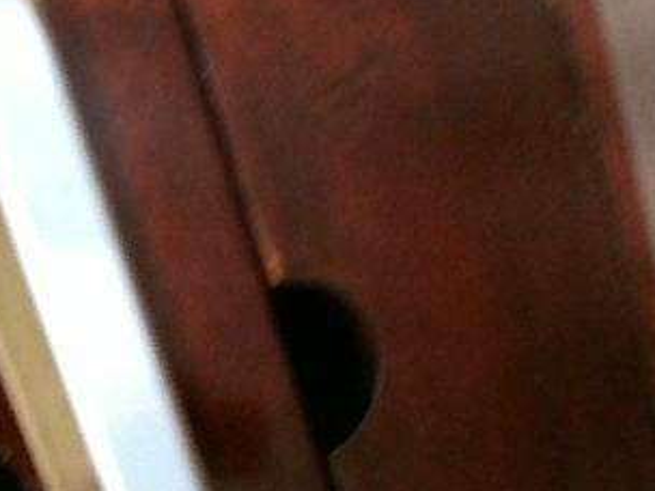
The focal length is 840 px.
Estimate how far from the lens pixel (227, 130) is. [meters] Format: JSON
=> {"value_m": 0.176}
Compute the depth of pixel (104, 468) in camera coordinates. [meters] Format: JSON
=> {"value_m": 0.138}
Depth estimate for the pale wood strip seen at (16, 332), please. [meters] Format: JSON
=> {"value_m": 0.155}
What is the distance between the camera and pixel (106, 91), in meters? Format: JSON
=> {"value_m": 0.164}
Tell me the distance from the viewpoint to pixel (24, 375). [meters] Format: JSON
=> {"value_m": 0.156}
How far away does pixel (294, 145) sit from the point where this was shot, in meters? Format: JSON
=> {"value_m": 0.183}
